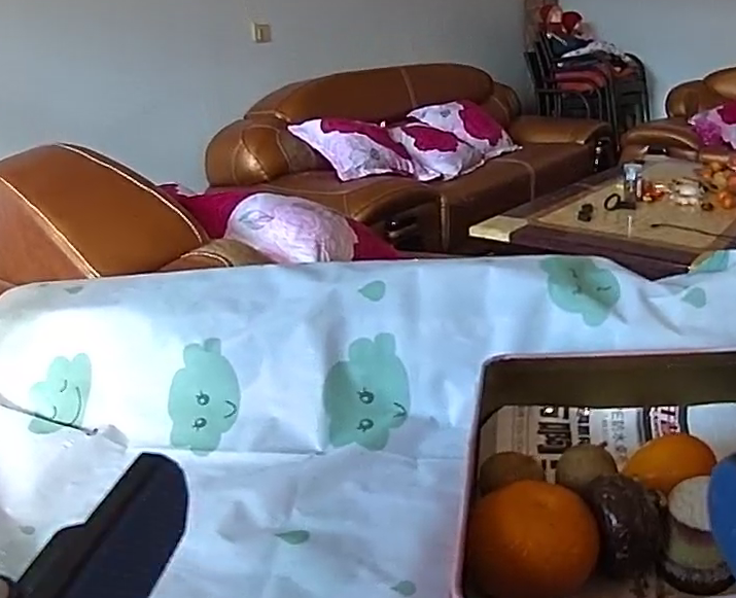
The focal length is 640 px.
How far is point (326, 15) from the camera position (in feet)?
9.880

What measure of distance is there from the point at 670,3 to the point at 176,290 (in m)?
4.427

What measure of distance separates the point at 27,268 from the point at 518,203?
2076 mm

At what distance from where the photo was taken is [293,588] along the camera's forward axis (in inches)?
8.72

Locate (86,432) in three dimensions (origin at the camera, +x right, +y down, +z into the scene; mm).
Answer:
(-160, 75, 327)

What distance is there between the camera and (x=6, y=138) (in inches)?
79.86

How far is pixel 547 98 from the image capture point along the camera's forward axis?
399.3 cm

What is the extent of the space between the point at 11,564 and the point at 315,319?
19.9 centimetres

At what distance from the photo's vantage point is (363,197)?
2.158m

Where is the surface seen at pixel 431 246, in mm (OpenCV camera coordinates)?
(237, -195, 2340)

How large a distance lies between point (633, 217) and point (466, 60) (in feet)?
8.268

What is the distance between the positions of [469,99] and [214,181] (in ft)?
5.322

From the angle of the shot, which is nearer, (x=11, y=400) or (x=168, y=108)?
(x=11, y=400)

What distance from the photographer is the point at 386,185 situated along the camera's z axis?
226.1 cm

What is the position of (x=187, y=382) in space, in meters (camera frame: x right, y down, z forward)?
(-0.100, 0.046, 0.337)

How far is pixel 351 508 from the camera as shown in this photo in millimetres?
262

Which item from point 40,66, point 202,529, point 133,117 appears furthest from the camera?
point 133,117

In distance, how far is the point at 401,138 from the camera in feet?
8.788

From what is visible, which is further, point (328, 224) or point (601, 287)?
point (328, 224)

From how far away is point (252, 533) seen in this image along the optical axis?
251 mm

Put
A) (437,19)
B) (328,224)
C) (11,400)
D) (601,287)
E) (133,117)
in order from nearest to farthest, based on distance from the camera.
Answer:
(601,287)
(11,400)
(328,224)
(133,117)
(437,19)

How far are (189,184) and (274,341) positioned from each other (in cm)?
250.6

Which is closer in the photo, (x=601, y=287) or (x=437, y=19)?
(x=601, y=287)
